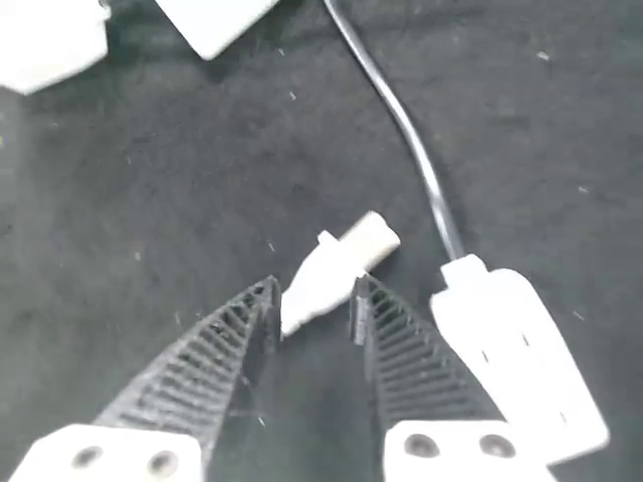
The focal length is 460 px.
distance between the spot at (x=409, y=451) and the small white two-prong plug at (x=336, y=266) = 8.1 cm.
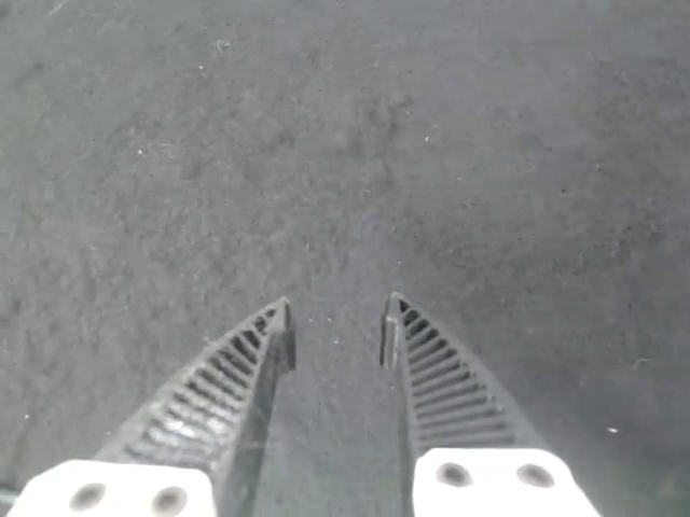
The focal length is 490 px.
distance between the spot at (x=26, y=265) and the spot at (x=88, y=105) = 7.8 cm.
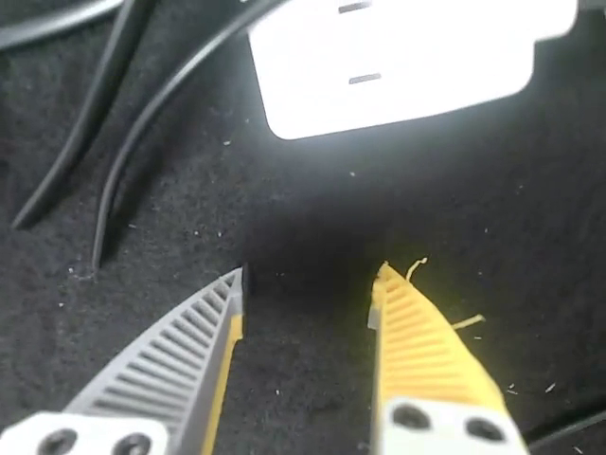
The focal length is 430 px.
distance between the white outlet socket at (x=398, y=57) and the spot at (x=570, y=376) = 12.4 cm.
